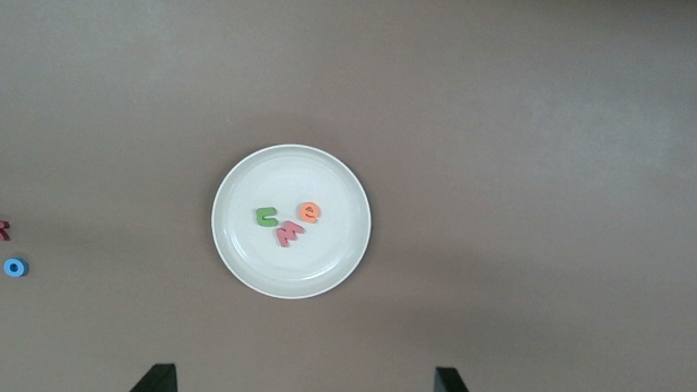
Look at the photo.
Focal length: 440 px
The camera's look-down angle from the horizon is 81 degrees.
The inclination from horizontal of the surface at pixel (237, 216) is 12 degrees.
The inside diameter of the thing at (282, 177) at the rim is 189 mm.
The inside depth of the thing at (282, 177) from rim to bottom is 16 mm.
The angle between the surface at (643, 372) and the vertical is 90 degrees.
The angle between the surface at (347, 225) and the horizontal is 17 degrees.
